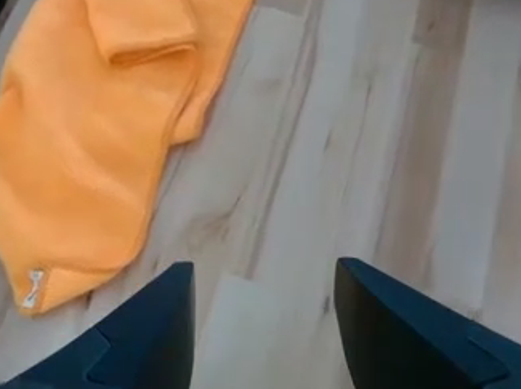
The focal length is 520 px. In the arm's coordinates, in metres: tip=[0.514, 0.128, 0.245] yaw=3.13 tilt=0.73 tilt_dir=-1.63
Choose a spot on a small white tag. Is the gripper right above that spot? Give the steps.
Small white tag: at (37, 274)
Where the gripper would land: (217, 361)
Offset right in the image ≈ -0.115 m
Offset up in the image ≈ 0.051 m
Image right, in the arm's axes = (cos(yaw), sin(yaw)) = (cos(3.13), sin(3.13)) = (-1.000, 0.012)
Image up, in the arm's axes = (-sin(yaw), cos(yaw)) = (-0.012, -1.000)
Move = offset right × image right + offset up × image up = -0.115 × (-1.000, 0.012) + 0.051 × (-0.012, -1.000) = (0.114, -0.052) m
Goal = tip + move = (0.514, 0.128) + (0.114, -0.052) = (0.628, 0.076) m
Distance to move = √(0.114² + (-0.052)²) = 0.125 m
Lined up (within 0.02 m)? 0.125 ≥ 0.02, so no
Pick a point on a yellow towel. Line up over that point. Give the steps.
Yellow towel: at (122, 48)
Where the gripper would land: (217, 361)
Offset right in the image ≈ -0.068 m
Offset up in the image ≈ 0.210 m
Image right, in the arm's axes = (cos(yaw), sin(yaw)) = (cos(3.13), sin(3.13)) = (-1.000, 0.012)
Image up, in the arm's axes = (-sin(yaw), cos(yaw)) = (-0.012, -1.000)
Move = offset right × image right + offset up × image up = -0.068 × (-1.000, 0.012) + 0.210 × (-0.012, -1.000) = (0.065, -0.211) m
Goal = tip + move = (0.514, 0.128) + (0.065, -0.211) = (0.579, -0.083) m
Distance to move = √(0.065² + (-0.211)²) = 0.221 m
Lined up before the move (within 0.02 m)? 0.221 ≥ 0.02, so no
